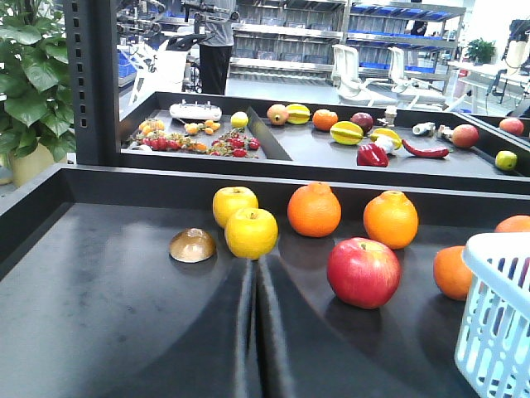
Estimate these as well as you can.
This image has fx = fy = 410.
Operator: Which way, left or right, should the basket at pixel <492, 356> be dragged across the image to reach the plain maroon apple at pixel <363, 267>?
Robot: left
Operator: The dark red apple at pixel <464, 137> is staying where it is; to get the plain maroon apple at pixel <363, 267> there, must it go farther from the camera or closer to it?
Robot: farther
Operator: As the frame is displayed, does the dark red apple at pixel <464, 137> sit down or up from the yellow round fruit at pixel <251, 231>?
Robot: up
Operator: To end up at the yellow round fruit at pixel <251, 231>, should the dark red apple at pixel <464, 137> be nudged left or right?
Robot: left
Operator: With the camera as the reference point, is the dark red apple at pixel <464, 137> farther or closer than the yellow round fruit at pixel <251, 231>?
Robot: farther
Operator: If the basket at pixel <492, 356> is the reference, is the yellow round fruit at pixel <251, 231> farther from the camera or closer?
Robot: farther
